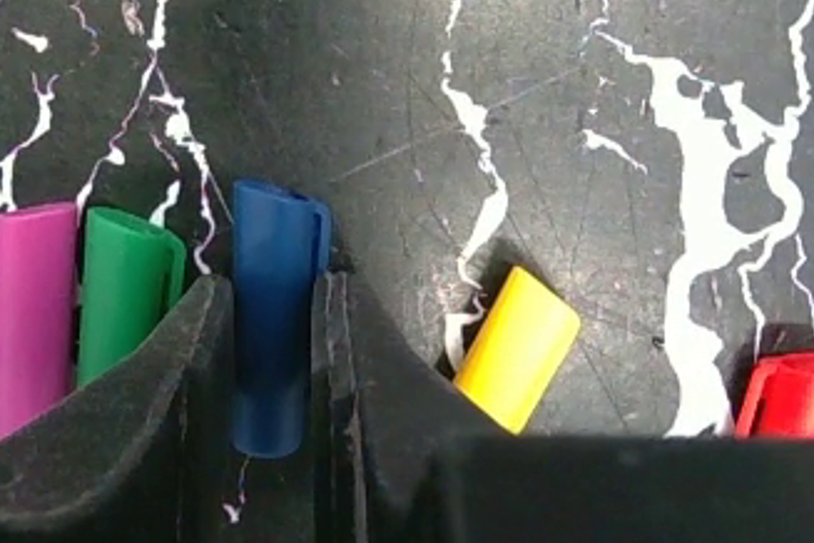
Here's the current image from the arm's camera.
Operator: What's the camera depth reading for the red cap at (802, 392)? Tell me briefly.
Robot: 14.9 cm from the camera.
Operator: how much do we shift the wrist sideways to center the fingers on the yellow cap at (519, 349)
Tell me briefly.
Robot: Around 3.6 cm right.
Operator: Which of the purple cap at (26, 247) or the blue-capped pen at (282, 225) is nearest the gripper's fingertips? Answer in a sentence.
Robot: The answer is the blue-capped pen.
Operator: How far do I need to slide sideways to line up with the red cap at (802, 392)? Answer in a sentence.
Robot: It comes to 8.0 cm right.
